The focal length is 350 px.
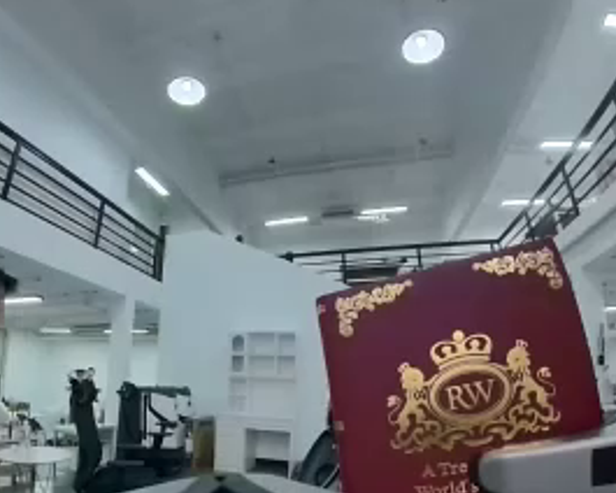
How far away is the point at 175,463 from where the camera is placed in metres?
2.97

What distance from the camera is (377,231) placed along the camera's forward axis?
10.43 meters

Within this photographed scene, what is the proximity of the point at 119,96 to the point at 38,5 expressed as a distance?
1.84 m

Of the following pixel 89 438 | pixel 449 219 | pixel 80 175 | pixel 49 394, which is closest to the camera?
pixel 89 438

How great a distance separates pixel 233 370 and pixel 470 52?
240.52 inches

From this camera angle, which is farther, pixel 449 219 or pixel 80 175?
pixel 449 219

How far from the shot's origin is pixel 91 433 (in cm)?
192.6

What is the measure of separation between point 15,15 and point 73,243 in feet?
9.42

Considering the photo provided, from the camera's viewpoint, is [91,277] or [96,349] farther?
[96,349]

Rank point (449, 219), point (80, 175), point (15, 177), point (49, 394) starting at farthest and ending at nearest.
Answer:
point (449, 219), point (49, 394), point (80, 175), point (15, 177)

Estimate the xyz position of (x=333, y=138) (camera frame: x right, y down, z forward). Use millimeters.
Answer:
(563, -2222, 7401)

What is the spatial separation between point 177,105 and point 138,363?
18.728 ft

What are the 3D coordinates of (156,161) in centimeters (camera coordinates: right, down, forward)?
(-261.2, -159.5, 587.7)

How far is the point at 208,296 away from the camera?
5219 mm

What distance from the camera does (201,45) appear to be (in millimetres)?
5037

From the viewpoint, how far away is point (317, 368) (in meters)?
4.63

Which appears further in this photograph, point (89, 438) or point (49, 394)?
point (49, 394)

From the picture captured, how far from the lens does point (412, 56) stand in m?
4.32

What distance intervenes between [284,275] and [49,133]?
3.79 meters

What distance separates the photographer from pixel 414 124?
277.86 inches

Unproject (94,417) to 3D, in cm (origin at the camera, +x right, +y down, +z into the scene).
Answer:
(-150.8, 123.0, 201.5)

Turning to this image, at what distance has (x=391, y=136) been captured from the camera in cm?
737.6

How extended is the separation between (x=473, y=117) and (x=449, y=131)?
55.5cm
